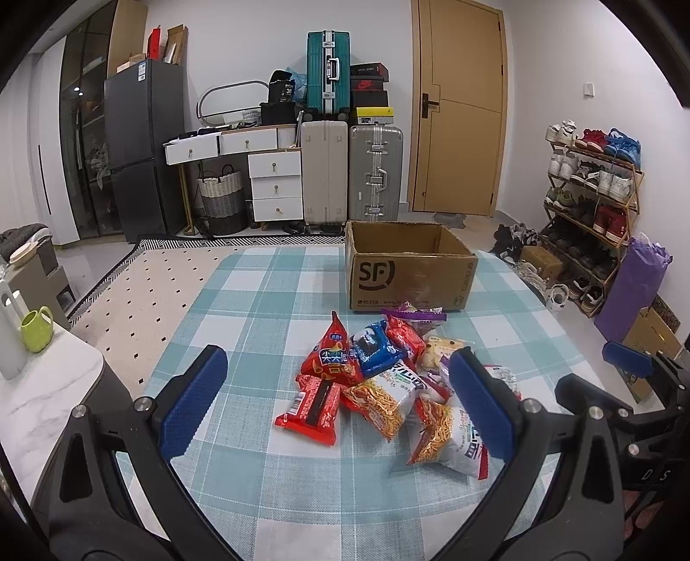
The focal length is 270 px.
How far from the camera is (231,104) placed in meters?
1.981

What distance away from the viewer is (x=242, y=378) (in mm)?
374

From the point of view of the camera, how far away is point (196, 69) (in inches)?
68.24

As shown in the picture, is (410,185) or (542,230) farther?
(410,185)

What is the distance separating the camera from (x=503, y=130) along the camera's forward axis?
7.341 ft

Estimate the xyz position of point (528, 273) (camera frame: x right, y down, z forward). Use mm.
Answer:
(1337, 12, 1532)

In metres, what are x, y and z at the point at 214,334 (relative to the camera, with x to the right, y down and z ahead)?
(-0.241, 0.121, 0.464)

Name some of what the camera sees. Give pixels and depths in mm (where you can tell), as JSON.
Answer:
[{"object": "shoe rack", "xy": [594, 202]}, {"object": "green mug", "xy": [36, 327]}, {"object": "red packet", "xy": [312, 408], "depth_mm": 301}, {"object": "checked tablecloth", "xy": [268, 302], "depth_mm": 561}, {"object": "open cardboard box", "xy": [410, 271], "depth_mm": 476}]

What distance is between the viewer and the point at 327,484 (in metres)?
0.233

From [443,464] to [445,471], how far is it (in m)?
0.013

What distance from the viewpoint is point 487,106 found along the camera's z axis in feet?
7.046

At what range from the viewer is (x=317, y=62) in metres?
1.637

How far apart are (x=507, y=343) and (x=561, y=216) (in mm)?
2010

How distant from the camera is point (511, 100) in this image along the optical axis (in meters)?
1.996

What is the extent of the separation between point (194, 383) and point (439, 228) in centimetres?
65.0

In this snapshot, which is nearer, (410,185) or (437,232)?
(437,232)

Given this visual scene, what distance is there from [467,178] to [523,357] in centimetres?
274.7

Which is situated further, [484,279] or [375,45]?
[375,45]
